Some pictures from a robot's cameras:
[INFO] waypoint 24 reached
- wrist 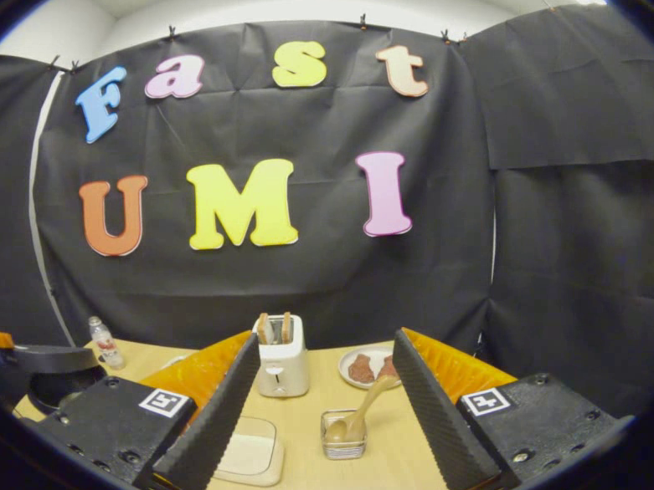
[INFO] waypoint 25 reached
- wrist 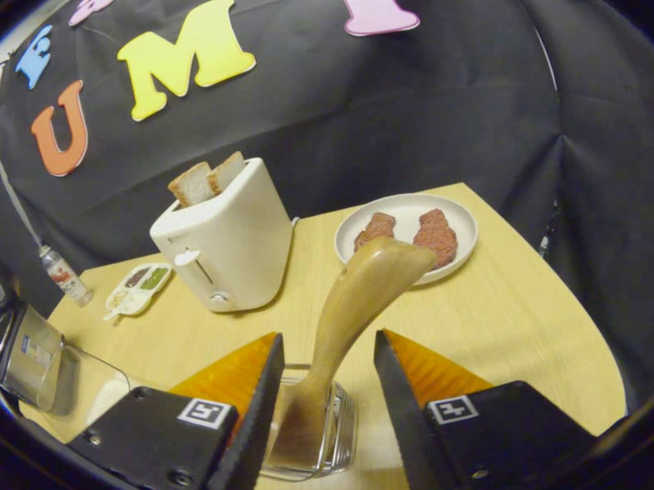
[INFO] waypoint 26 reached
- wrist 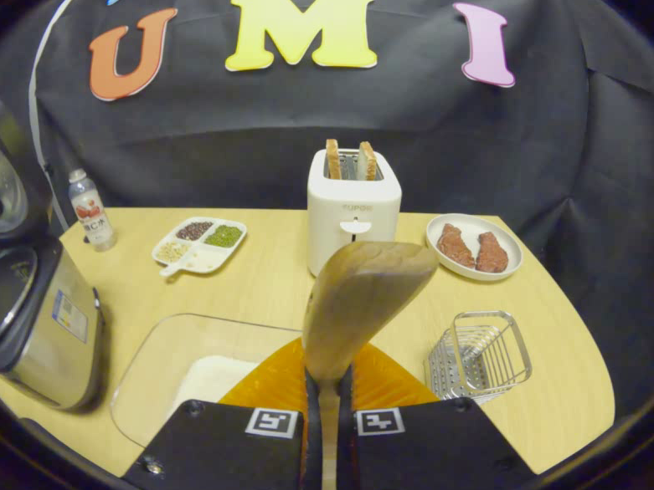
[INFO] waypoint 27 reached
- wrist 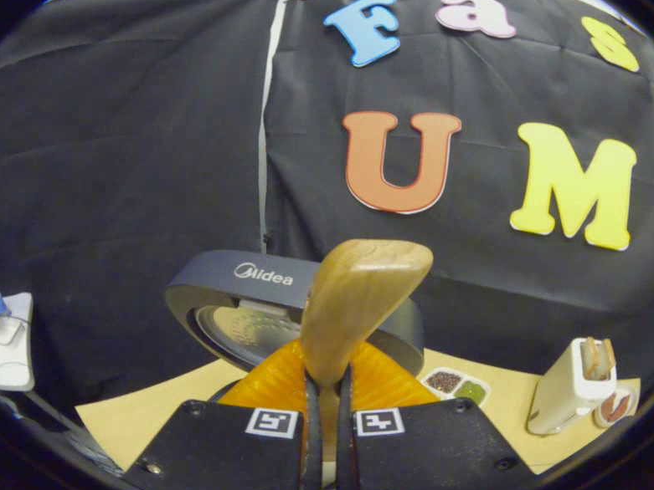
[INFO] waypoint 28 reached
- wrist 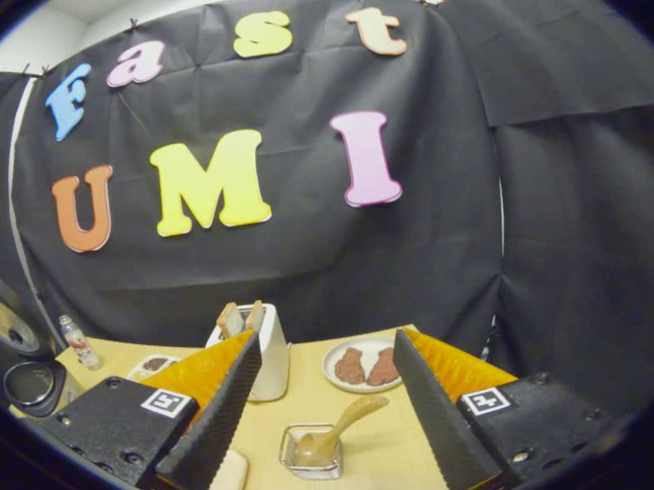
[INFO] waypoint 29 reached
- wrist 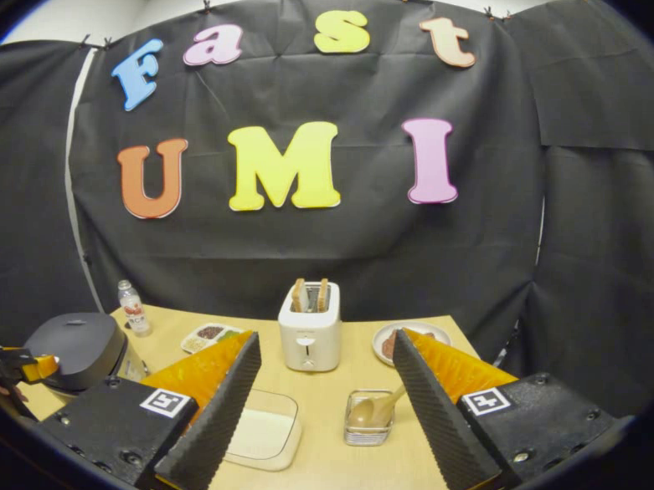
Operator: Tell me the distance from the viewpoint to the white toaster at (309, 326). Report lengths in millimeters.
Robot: 503
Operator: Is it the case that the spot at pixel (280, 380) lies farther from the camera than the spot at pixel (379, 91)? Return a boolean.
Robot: false
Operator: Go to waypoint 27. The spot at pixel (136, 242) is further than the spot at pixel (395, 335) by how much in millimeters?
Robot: 677
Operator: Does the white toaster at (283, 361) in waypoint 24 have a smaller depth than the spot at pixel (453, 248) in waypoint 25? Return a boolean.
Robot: false
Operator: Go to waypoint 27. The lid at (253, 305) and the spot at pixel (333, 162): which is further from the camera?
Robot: spot at pixel (333, 162)
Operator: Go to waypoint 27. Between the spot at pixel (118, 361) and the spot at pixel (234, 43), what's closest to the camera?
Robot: spot at pixel (234, 43)
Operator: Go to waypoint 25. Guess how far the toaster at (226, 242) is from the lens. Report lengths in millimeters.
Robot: 280
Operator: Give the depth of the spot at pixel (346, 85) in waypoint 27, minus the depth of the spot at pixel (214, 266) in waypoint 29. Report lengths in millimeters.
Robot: -181
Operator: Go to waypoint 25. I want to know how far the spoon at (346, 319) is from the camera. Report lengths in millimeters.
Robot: 113
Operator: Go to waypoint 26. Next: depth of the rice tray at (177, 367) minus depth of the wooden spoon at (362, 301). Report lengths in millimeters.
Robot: 181
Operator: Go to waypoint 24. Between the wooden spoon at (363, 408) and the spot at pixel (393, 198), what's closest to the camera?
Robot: wooden spoon at (363, 408)
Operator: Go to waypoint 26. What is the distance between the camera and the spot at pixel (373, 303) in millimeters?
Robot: 79
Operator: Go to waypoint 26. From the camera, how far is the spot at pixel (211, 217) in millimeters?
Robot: 560
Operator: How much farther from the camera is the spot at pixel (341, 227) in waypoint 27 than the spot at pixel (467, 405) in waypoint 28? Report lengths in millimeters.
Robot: 701
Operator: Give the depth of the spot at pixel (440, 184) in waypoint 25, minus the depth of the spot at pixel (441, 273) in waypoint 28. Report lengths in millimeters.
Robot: -216
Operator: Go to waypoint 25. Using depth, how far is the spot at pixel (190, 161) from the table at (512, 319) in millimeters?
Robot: 683
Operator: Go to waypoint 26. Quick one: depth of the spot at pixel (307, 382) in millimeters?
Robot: 97
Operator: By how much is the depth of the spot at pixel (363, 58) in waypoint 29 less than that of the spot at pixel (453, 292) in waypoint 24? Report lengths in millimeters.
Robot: 216
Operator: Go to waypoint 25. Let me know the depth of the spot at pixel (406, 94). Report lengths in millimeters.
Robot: 466
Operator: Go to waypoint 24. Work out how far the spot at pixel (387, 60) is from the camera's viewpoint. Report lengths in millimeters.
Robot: 861
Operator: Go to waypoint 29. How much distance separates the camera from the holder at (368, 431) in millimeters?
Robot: 325
